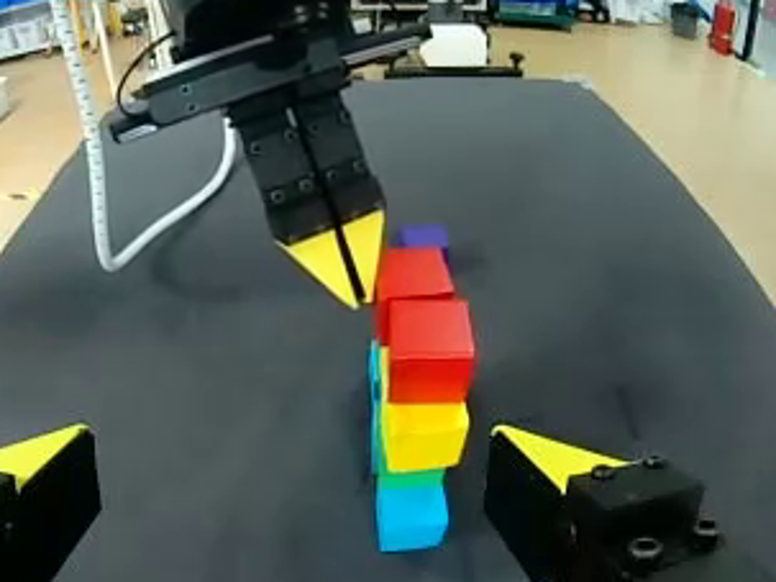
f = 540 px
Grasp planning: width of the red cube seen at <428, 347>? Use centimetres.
Maybe 3.2 cm.
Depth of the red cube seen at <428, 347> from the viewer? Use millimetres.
Its depth is about 190 mm.
